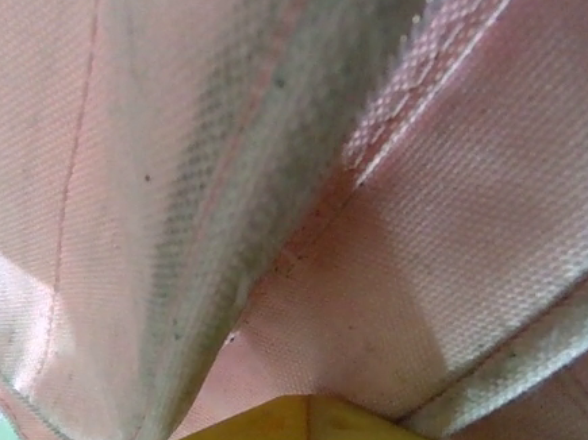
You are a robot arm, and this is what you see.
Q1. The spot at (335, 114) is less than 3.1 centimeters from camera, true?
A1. No.

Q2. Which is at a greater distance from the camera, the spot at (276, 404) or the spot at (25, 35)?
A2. The spot at (25, 35).

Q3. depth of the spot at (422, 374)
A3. ~7.6 centimeters.

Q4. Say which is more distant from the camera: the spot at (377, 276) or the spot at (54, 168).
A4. The spot at (54, 168).

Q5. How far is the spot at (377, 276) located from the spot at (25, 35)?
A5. ~9.1 centimeters.

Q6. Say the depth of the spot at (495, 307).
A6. ~6.6 centimeters.

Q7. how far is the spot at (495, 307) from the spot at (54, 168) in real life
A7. ~10.0 centimeters.

